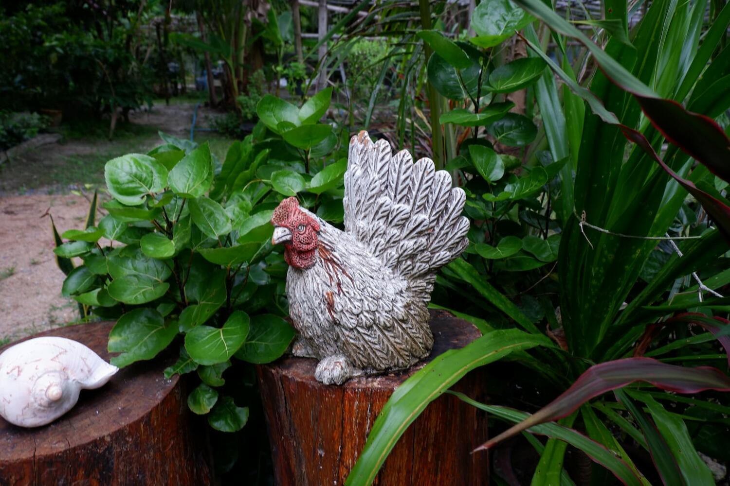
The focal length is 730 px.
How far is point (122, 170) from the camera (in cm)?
104.8
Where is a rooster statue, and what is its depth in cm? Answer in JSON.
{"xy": [370, 262], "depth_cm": 100.5}
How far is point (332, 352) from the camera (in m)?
1.009
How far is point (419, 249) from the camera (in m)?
1.009
